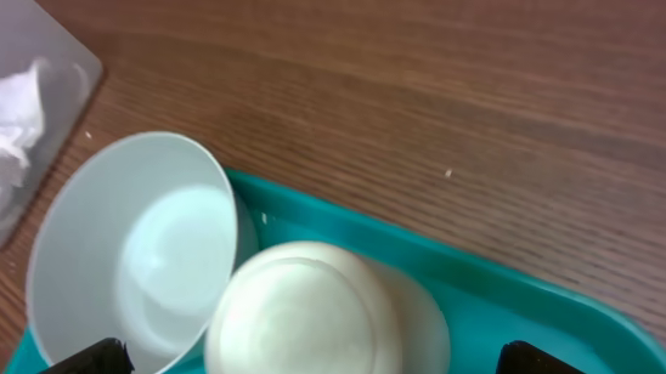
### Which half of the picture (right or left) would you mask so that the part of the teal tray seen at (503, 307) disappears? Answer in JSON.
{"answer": "right"}

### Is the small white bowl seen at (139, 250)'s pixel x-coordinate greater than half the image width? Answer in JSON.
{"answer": "no"}

